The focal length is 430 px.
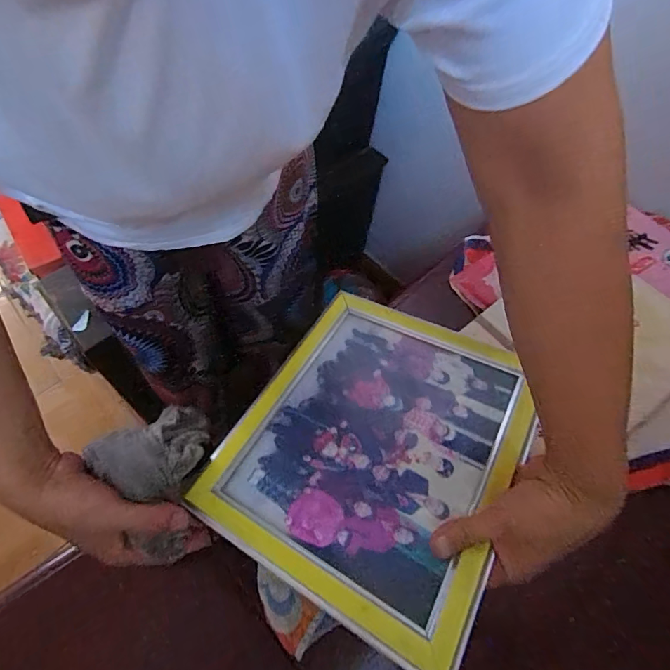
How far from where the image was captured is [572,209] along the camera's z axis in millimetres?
273

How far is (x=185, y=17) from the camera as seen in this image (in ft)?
0.614

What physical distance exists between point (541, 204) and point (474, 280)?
1.114ft

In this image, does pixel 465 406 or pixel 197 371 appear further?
pixel 197 371

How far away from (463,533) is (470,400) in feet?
0.435

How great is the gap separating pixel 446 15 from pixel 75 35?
0.174m

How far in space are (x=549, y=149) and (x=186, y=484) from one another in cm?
37.9

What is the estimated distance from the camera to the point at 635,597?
2.159 ft

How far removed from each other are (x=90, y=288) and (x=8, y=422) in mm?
263

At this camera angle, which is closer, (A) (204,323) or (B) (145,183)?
(B) (145,183)

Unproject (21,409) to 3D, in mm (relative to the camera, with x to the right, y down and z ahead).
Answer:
(-252, 60, 335)

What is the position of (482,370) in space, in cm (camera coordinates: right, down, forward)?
(15.1, 3.6, 46.5)

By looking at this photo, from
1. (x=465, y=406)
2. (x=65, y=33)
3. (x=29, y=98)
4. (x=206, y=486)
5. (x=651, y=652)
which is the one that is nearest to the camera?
(x=65, y=33)

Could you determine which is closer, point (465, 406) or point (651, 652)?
point (465, 406)

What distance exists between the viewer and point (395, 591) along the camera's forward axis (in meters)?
0.344

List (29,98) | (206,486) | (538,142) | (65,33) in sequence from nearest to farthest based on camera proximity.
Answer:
(65,33) < (29,98) < (538,142) < (206,486)

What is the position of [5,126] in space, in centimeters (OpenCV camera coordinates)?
(-17.3, -10.9, 21.0)

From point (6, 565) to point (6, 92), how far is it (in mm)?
1274

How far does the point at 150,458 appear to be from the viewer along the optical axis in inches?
14.51

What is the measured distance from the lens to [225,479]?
1.307ft

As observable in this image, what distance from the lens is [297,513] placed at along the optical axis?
38.2 centimetres

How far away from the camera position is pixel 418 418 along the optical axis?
433 millimetres

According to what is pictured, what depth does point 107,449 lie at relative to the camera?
36.6cm
